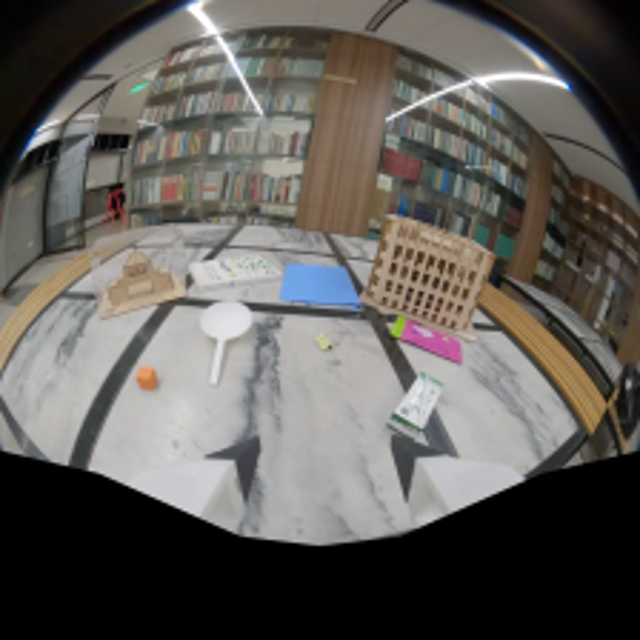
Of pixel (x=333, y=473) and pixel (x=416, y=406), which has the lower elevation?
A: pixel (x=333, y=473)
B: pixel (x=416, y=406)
A
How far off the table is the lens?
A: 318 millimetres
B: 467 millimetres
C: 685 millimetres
A
